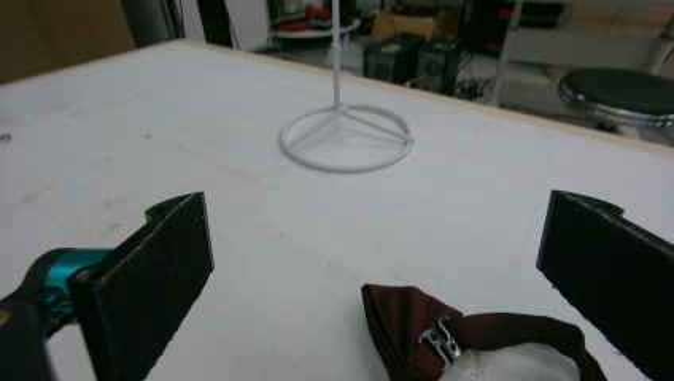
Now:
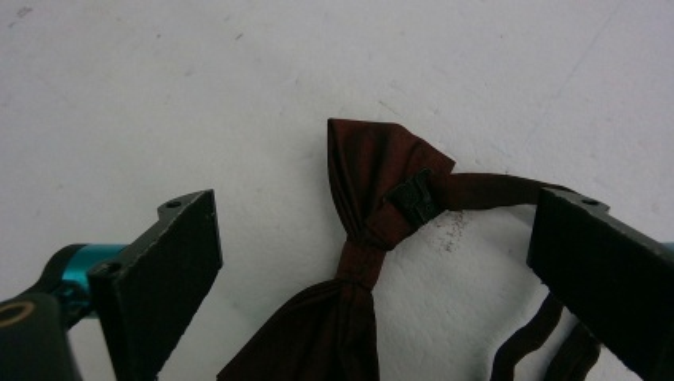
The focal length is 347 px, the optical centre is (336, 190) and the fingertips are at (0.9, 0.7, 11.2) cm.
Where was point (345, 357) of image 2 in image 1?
out of view
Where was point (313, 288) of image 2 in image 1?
out of view
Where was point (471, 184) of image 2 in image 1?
[481, 323]
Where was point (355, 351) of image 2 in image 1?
out of view
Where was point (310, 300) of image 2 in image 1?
out of view
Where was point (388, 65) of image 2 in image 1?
[394, 250]
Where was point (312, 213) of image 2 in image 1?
[356, 367]
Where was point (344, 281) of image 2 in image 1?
out of view
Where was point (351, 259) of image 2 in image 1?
out of view
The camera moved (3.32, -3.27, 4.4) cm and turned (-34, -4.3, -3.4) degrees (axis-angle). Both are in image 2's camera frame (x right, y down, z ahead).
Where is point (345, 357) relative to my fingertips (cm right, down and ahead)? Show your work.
Match in image 1: out of view, so can't triangulate
Estimated depth ≈ 12.6 cm
Right of the camera = (x - centre x) × depth / focal length = (345 - 336) × 12.6 / 347 = 0.3 cm
Down from the camera = (y - centre y) × depth / focal length = (357 - 190) × 12.6 / 347 = 6.1 cm
Offset = (right, down, depth) - fingertips = (0.3, 6.1, 12.6) - (0.9, 0.7, 11.2) = (-0.6, 5.4, 1.4) cm
If I closed now, would that point be between the fingertips? no
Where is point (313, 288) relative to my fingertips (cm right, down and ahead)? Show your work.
Match in image 1: out of view, so can't triangulate
Estimated depth ≈ 13.6 cm
Right of the camera = (x - centre x) × depth / focal length = (313 - 336) × 13.6 / 347 = -0.9 cm
Down from the camera = (y - centre y) × depth / focal length = (288 - 190) × 13.6 / 347 = 3.8 cm
Offset = (right, down, depth) - fingertips = (-0.9, 3.8, 13.6) - (0.9, 0.7, 11.2) = (-1.8, 3.1, 2.4) cm
If I closed now, would that point be between the fingertips? no
